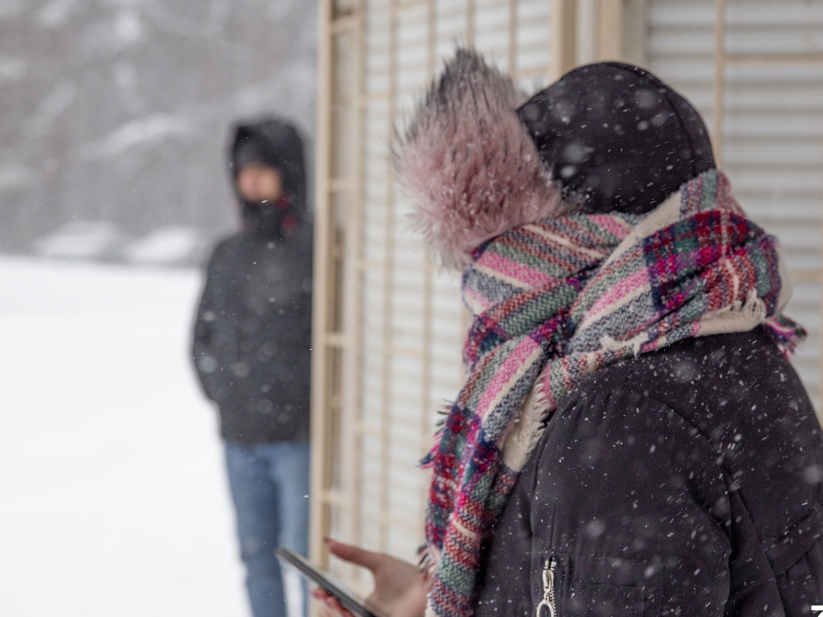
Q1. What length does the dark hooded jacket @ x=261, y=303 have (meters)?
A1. Probably 0.84 m.

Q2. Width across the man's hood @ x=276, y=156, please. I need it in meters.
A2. Just about 0.22 m.

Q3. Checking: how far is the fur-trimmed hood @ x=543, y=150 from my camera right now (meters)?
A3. 1.36 m.

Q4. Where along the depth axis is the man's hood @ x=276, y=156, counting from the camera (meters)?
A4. About 2.87 m from the camera.

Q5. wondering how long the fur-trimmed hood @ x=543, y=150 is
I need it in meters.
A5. My estimate is 0.39 m.

